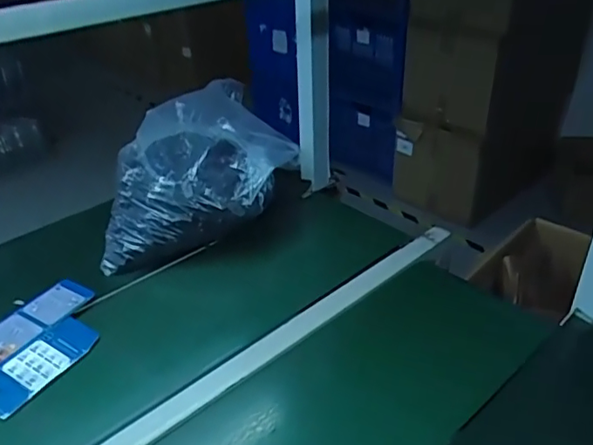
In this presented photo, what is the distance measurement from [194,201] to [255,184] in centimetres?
10.9

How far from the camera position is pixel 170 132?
105.6 centimetres

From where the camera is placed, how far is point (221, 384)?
747mm

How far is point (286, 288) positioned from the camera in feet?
3.502

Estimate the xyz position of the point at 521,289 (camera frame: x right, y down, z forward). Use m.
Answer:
(0.559, 0.166, 1.363)

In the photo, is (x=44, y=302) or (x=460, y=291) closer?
(x=44, y=302)

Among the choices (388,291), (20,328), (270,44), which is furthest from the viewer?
(270,44)

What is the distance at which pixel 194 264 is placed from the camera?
970mm

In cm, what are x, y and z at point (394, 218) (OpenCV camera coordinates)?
(39.9, -1.6, 223.3)

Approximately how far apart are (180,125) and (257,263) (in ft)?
1.000

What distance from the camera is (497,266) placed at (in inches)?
53.03

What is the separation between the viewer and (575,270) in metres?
1.346

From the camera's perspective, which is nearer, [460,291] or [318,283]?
[460,291]

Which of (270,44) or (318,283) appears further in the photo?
(270,44)

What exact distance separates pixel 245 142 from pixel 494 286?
0.754 m

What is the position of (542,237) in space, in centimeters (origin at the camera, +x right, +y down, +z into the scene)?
(60.7, 3.8, 135.1)

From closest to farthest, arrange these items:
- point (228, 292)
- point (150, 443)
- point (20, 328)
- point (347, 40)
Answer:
point (150, 443) → point (20, 328) → point (228, 292) → point (347, 40)

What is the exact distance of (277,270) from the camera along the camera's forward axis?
1.060m

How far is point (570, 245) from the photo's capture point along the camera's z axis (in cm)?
133.7

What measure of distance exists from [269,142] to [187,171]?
0.179 meters

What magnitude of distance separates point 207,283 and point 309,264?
208 mm

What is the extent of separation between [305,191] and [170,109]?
0.309 meters

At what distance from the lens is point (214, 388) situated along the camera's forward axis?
2.424ft
